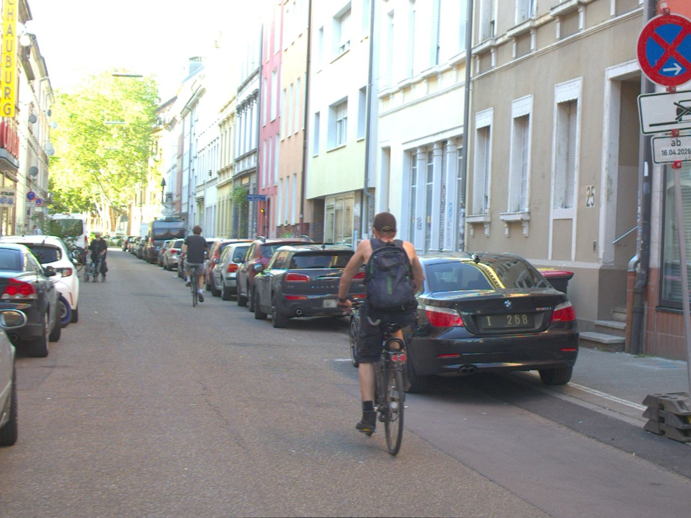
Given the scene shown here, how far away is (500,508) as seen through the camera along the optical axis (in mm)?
9030

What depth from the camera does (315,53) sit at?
51.6m

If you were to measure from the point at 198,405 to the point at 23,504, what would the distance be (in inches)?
199

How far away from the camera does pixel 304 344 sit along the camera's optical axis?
22535mm

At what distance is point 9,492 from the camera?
8.91 m

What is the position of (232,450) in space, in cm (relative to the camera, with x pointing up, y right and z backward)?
(-139, -83, -1080)

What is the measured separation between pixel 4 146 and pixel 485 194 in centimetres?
3088

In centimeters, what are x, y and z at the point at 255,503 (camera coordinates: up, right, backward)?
(-143, -52, -867)

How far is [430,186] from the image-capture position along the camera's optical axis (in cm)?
3389

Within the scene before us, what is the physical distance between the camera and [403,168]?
36.6m

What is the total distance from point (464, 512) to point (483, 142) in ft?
67.9

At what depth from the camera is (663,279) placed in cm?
1930

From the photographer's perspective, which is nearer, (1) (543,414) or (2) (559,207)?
(1) (543,414)

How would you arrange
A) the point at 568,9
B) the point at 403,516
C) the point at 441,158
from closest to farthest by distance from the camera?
the point at 403,516 → the point at 568,9 → the point at 441,158

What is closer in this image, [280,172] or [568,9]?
[568,9]

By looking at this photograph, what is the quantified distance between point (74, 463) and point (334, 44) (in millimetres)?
39355

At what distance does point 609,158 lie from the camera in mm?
21644

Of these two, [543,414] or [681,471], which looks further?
[543,414]

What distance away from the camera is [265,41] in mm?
70665

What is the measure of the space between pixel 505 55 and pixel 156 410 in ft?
52.0

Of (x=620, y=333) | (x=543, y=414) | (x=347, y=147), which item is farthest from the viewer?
(x=347, y=147)

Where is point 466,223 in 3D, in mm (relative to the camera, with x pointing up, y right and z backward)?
(737, 2545, -31064)

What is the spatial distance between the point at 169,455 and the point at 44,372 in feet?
20.9
